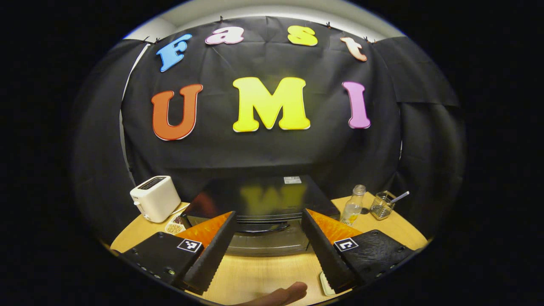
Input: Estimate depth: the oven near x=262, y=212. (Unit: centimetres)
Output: I'd say 22.8 cm.
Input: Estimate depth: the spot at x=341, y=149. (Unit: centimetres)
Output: I'd say 57.8 cm.
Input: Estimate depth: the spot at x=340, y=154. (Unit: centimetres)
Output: I'd say 58.3 cm.
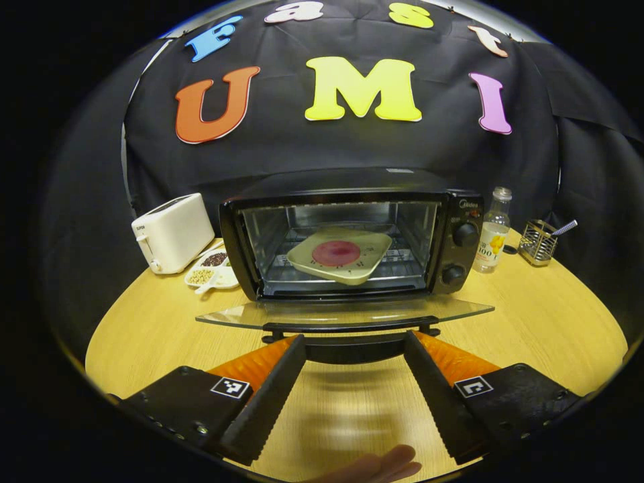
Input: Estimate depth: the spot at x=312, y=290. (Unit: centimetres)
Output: I'd say 30.7 cm.
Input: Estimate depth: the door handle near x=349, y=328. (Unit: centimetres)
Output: I'd say 14.3 cm.
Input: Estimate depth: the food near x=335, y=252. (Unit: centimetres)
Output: I'd say 33.9 cm.
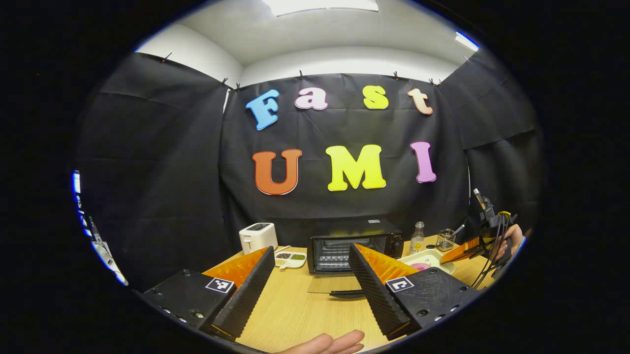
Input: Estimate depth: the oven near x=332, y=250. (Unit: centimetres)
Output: I'd say 62.9 cm.
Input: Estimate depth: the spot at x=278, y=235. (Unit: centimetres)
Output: I'd say 84.9 cm.
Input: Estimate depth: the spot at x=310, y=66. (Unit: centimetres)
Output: I'd say 113.3 cm.
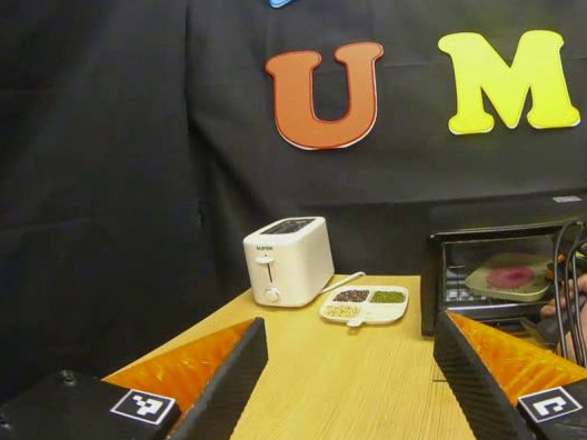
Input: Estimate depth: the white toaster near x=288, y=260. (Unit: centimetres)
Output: I'd say 63.0 cm.
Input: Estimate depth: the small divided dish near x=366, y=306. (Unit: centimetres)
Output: I'd say 60.4 cm.
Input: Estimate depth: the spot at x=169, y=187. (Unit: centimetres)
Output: I'd say 87.3 cm.
